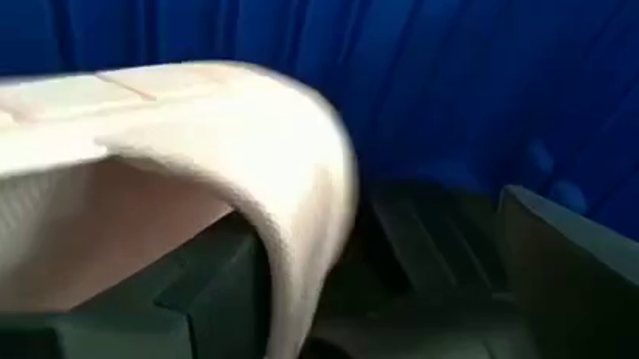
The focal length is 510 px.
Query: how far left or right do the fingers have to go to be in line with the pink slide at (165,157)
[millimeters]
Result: left by 43 millimeters
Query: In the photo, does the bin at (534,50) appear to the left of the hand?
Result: no
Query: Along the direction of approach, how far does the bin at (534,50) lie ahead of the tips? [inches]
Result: around 9 inches
